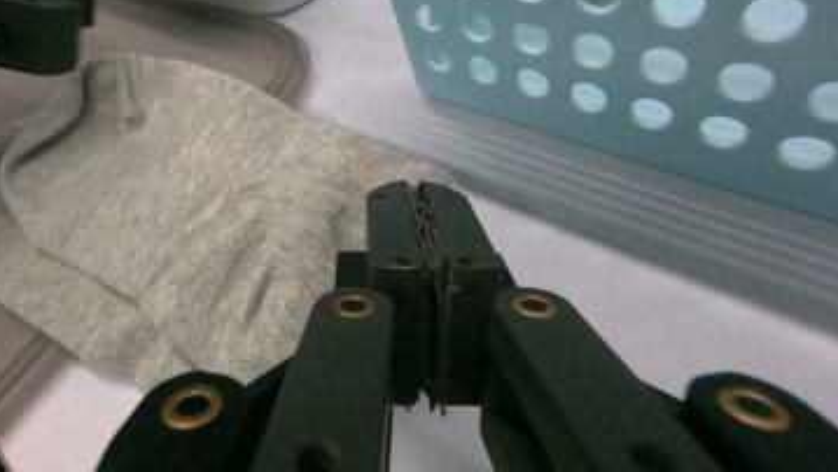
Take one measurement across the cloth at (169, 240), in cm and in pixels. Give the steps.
Actual size ≈ 9.9 cm
Endpoints: (113, 372), (238, 82)
Size in the image = √((238 − 113)² + (372 − 82)²) = 316 px
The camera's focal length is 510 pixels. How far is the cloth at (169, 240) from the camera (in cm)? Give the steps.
Distance from the camera = focal length × actual size ÷ size in the image = 510 × 9.9 ÷ 316 = 16.0 cm
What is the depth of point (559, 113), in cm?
13.9
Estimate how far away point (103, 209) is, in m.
0.172
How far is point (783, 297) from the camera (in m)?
0.110
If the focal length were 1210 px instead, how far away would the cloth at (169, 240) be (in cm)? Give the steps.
Distance from the camera = focal length × actual size ÷ size in the image = 1210 × 9.9 ÷ 316 = 37.9 cm
